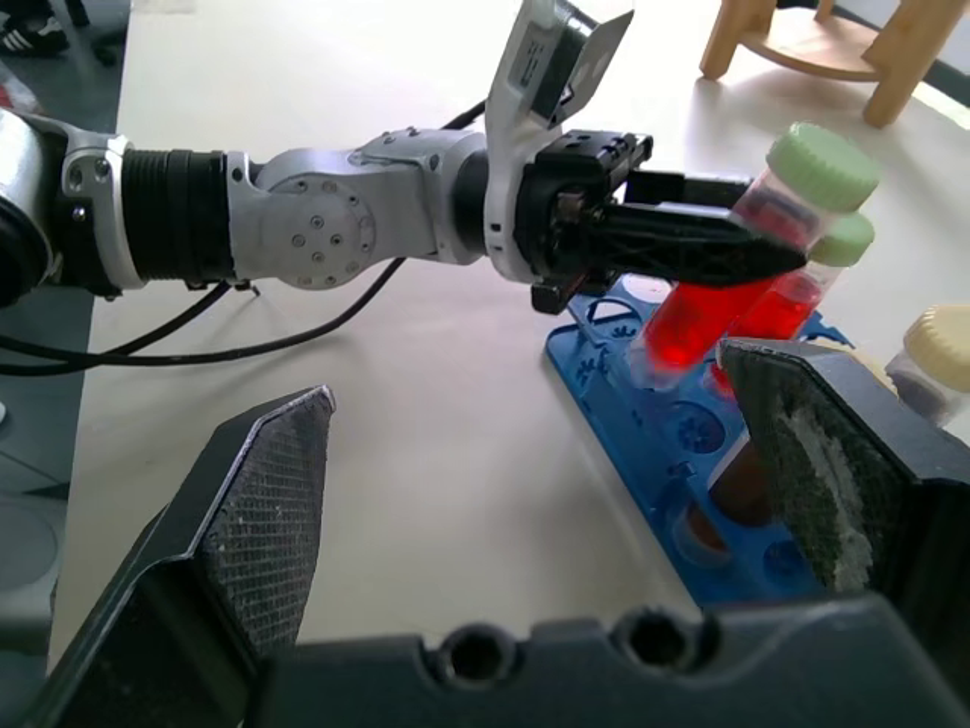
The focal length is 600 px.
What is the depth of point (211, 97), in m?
0.47
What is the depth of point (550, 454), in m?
0.29
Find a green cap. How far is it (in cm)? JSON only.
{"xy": [823, 167], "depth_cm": 18.9}
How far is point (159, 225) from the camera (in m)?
0.24
